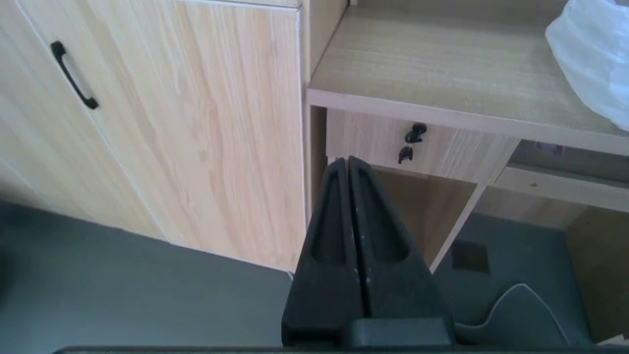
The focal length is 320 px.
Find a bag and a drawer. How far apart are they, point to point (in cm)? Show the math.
Bag: at (588, 32), depth ≈ 43.9 cm
Drawer: at (459, 153), depth ≈ 53.0 cm
Difference in the image plane ≈ 20.9 cm
Depth difference = 53.0 - 43.9 = 9.1 cm
Total distance = sqrt(difference in the image plane^2 + depth difference^2) = sqrt(20.9^2 + 9.1^2) = 22.8 cm
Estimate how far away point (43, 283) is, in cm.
97.3
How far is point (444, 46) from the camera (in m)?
0.576
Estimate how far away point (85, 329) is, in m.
0.895
